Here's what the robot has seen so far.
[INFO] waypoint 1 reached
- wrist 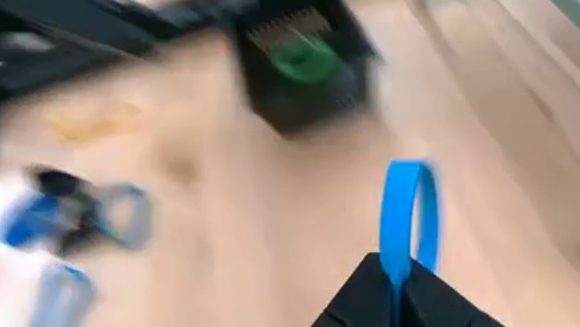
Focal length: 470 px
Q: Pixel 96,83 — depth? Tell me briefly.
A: I'd estimate 56.7 centimetres.
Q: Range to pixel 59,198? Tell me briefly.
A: Estimated at 44.8 centimetres.
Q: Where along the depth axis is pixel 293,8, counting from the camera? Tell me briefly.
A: I'd estimate 48.9 centimetres.
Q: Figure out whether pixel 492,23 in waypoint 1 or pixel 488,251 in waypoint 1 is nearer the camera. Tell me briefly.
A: Pixel 488,251 in waypoint 1 is nearer the lens.
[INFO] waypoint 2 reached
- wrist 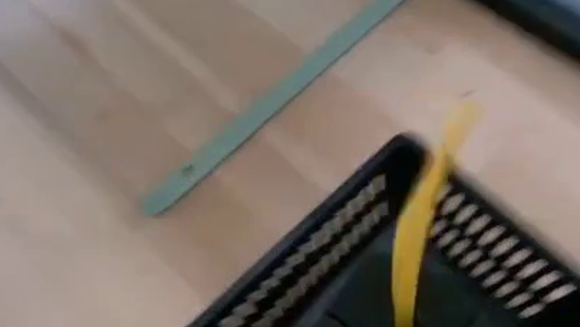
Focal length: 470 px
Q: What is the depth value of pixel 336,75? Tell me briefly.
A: 28.4 centimetres from the camera.
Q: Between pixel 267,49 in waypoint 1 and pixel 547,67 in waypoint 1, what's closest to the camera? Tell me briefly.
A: That would be pixel 547,67 in waypoint 1.
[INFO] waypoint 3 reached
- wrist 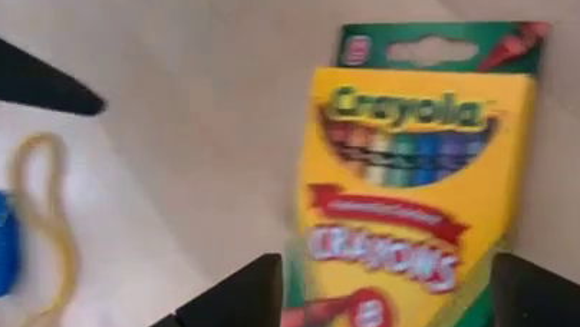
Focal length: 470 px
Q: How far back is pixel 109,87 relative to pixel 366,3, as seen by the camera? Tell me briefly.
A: Around 7.7 centimetres deeper.
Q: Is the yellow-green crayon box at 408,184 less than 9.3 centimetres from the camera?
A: Nope
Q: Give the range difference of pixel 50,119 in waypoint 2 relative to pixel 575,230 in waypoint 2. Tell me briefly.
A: About 6.9 centimetres further away.
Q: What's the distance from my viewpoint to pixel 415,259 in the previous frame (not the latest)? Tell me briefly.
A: Roughly 9.5 centimetres.
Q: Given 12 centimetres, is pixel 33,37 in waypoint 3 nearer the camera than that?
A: Nope
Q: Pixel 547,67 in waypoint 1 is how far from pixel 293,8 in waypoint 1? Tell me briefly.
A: Approximately 25.2 centimetres.
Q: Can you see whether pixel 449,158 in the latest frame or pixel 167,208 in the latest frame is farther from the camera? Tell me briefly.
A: Pixel 167,208 in the latest frame is deeper.
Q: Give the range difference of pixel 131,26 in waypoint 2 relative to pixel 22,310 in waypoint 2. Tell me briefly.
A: Around 7.9 centimetres, I think.
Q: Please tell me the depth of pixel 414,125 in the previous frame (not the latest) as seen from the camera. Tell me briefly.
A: I'd estimate 26.2 centimetres.
